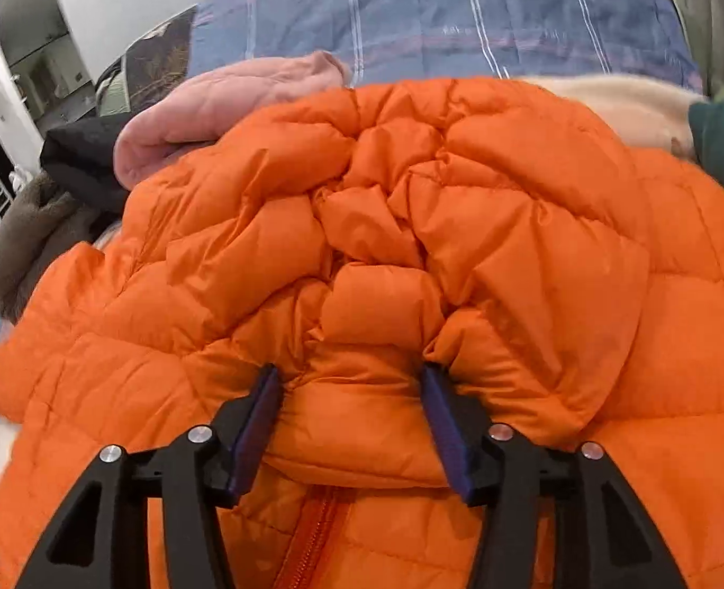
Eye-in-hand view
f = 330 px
Q: Which is the far one, the surface at (245,355) or the surface at (609,359)?
A: surface at (245,355)
Q: What's the depth of the surface at (274,289) in this frame? Give it in centimetres. Just the number.
A: 12.0
Q: From this vantage point, how far off is the surface at (311,176)? Give it in centimetres. Just the number.
A: 13.5
Q: Please identify which of the surface at (294,428) and the surface at (415,19) is nearest the camera.
A: surface at (294,428)
Q: Estimate, in the real 3D scene, the distance from the surface at (609,359) to the surface at (245,355). Give it in centimetres. Just the number.
A: 12.4
